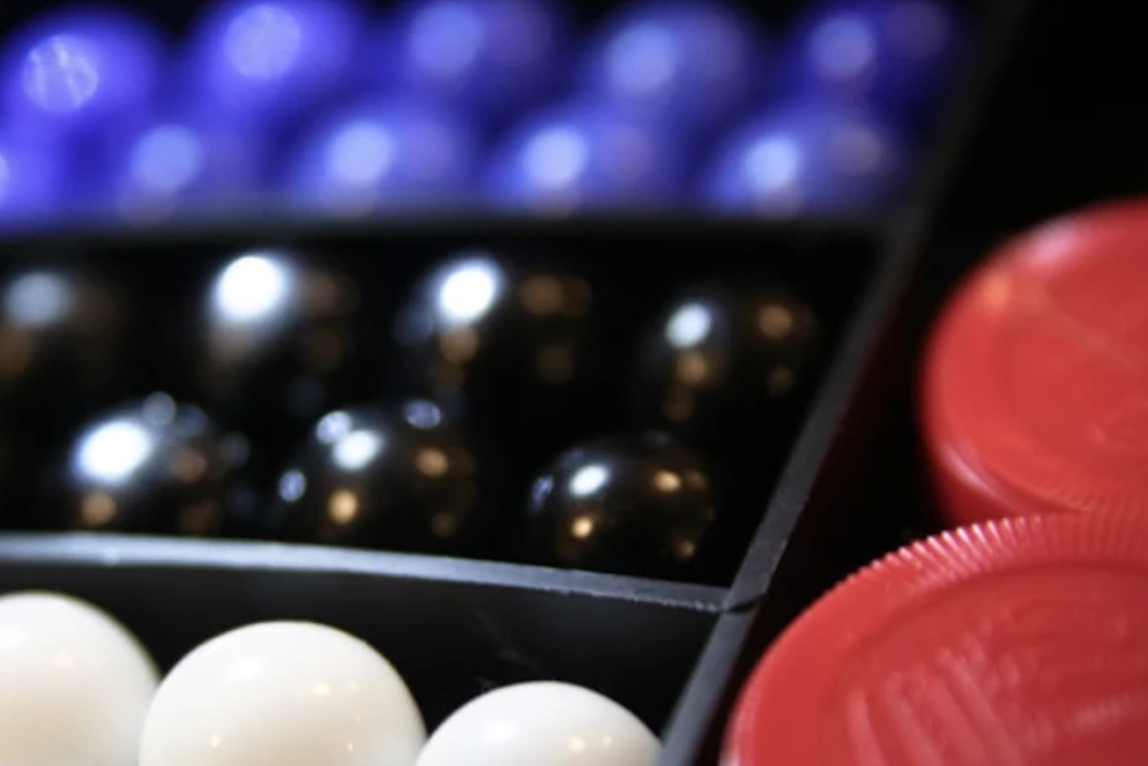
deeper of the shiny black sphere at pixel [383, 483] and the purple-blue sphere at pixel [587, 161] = The purple-blue sphere.
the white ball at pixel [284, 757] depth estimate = 14.8 cm.
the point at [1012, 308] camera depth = 16.5 cm.
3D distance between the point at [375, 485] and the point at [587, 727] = 2.6 cm.
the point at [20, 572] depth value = 16.7 cm.
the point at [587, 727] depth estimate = 14.7 cm.
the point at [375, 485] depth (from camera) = 16.4 cm.
